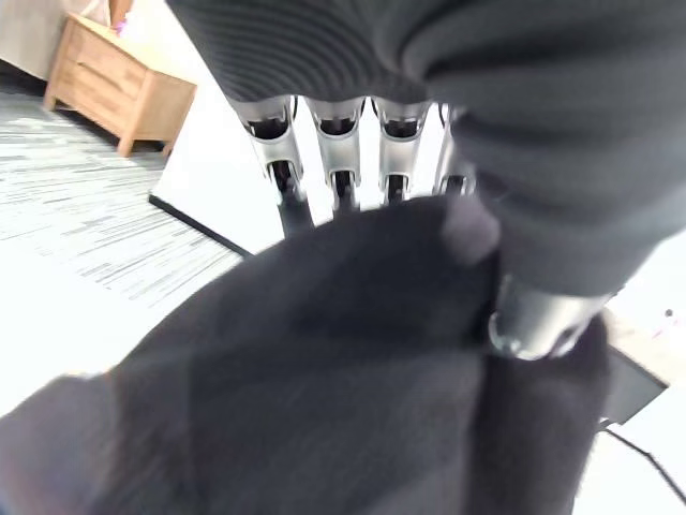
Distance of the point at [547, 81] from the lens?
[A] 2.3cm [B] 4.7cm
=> B
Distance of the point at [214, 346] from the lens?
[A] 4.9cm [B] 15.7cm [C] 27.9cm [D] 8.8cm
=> D
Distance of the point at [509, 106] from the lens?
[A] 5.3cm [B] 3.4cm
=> A
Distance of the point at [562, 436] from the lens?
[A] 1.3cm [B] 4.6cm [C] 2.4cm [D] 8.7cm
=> D
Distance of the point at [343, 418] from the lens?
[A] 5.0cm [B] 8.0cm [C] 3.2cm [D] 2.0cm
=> B
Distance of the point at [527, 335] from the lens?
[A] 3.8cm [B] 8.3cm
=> B
